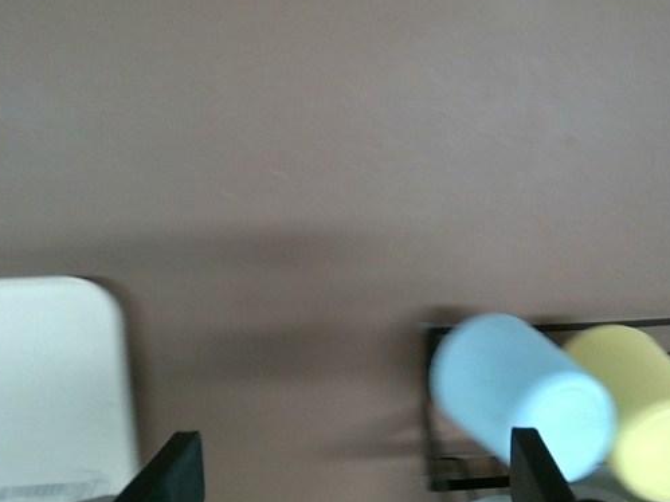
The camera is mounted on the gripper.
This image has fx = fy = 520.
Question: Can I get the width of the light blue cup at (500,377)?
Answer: I'd estimate 67 mm.

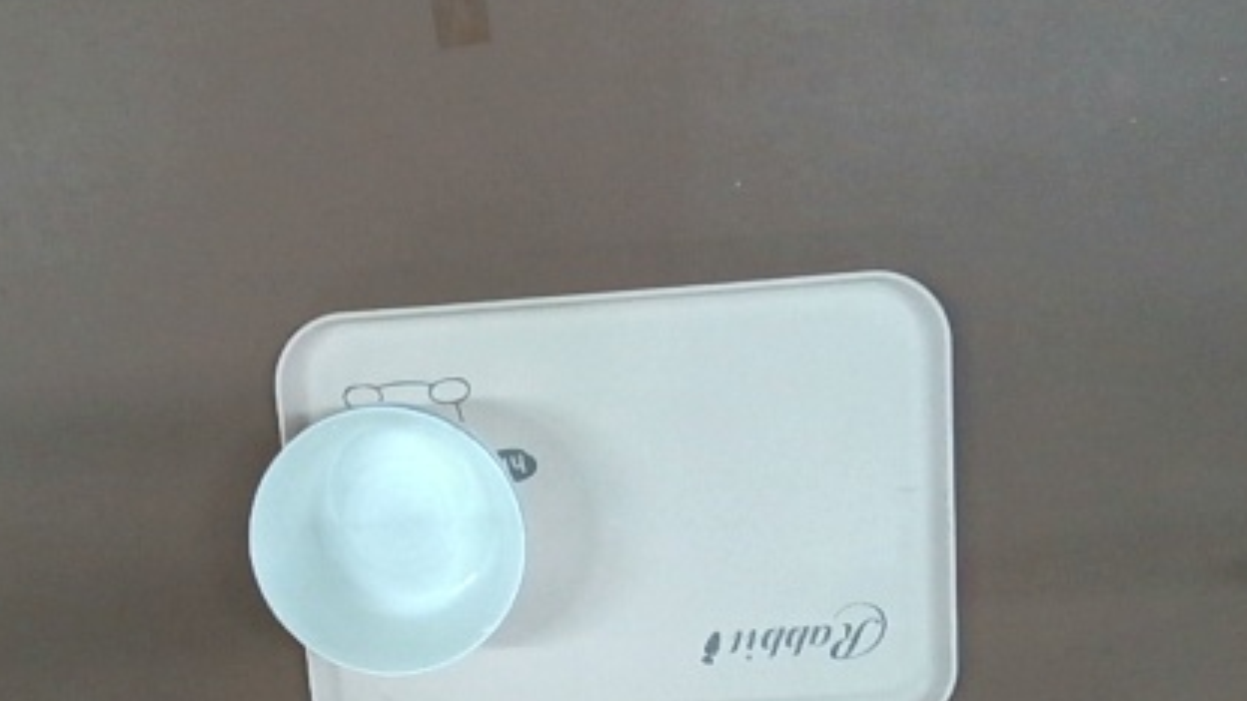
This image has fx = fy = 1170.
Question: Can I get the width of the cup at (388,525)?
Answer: I'd estimate 120 mm.

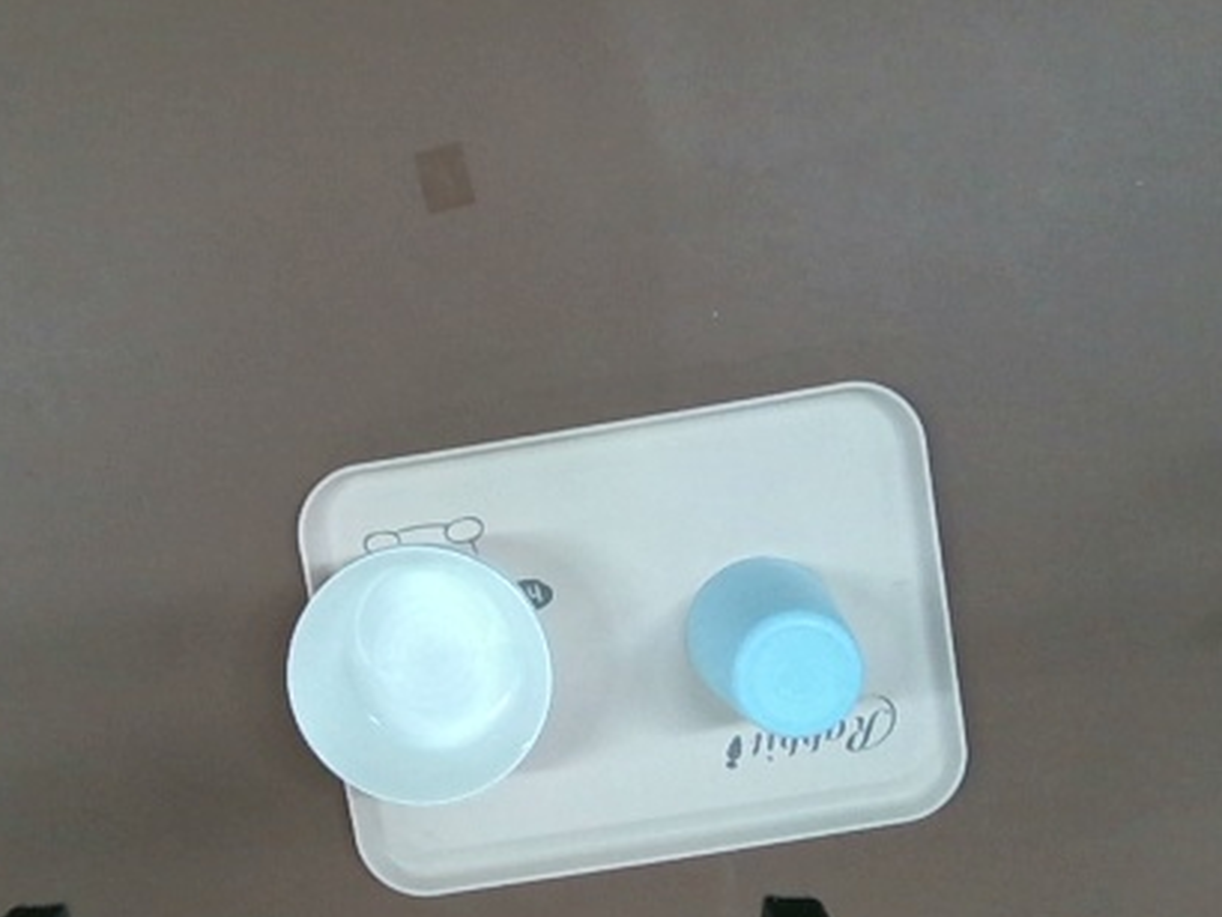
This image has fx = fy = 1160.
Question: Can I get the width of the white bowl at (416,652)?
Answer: I'd estimate 121 mm.

